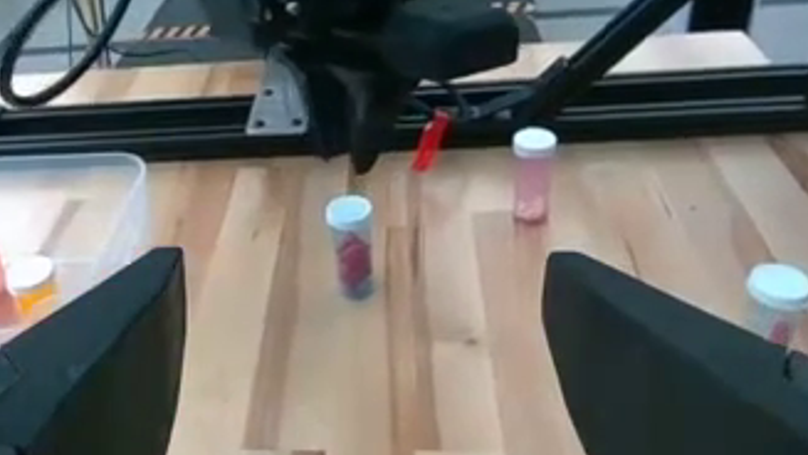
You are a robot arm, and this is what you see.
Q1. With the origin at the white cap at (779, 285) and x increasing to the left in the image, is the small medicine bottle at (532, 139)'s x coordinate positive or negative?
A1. positive

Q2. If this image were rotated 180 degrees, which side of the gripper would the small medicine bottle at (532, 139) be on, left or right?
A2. left

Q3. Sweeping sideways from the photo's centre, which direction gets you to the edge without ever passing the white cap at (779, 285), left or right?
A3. left

